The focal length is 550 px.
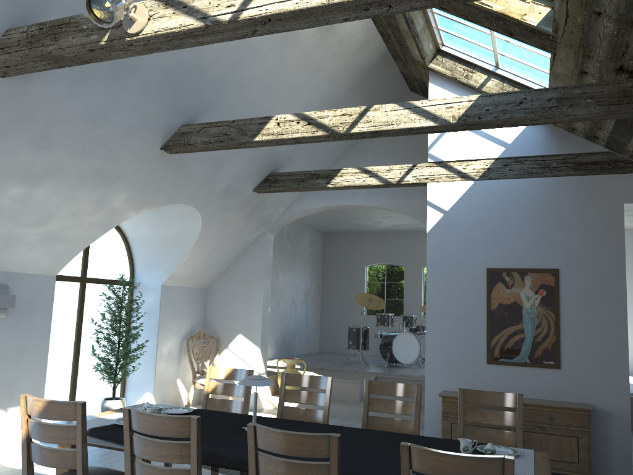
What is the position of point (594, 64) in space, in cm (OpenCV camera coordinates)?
(217, -135, 428)

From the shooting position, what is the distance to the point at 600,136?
221 inches

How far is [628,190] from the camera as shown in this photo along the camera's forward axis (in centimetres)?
570

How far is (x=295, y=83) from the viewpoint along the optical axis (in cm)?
614

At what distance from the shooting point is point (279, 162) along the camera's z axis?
724cm

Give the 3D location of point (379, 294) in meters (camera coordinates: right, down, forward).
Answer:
(1.53, 1.38, 13.21)

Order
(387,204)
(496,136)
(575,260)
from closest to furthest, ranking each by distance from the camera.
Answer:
(575,260), (496,136), (387,204)

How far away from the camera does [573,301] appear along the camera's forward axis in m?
5.75

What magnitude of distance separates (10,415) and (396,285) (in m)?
9.08

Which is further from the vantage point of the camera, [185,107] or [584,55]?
[185,107]

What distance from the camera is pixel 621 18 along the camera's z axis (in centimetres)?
351

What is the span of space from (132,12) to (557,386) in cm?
522

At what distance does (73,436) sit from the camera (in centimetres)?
304

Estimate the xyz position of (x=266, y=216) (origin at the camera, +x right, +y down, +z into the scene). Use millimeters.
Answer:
(-747, -320, 8226)

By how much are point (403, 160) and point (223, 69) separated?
3494 millimetres

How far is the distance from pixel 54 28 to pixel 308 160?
4.51m

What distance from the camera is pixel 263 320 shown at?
27.9 ft

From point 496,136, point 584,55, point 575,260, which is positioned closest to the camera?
point 584,55

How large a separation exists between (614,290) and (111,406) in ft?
19.7

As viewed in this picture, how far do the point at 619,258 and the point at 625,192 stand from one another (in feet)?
2.26

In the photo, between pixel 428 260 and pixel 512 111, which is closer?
pixel 512 111

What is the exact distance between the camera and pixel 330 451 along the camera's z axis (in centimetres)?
247
